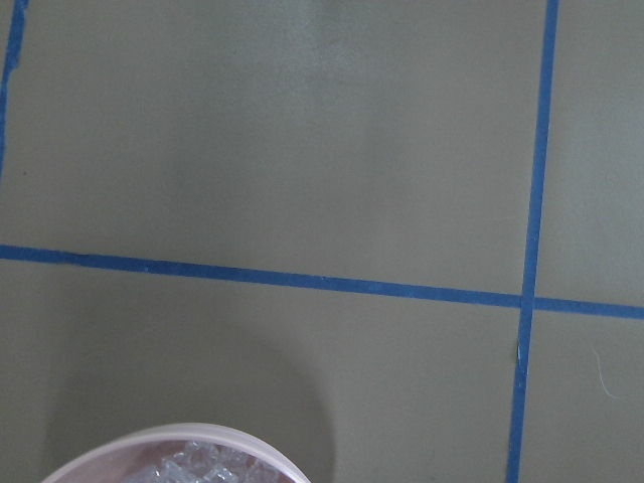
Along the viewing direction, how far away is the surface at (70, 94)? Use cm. 33.8
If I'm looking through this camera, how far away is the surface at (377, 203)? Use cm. 35.7
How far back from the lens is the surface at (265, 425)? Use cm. 34.1
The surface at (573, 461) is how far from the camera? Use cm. 36.3
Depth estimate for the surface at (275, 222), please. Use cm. 34.9
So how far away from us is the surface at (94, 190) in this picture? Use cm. 33.7
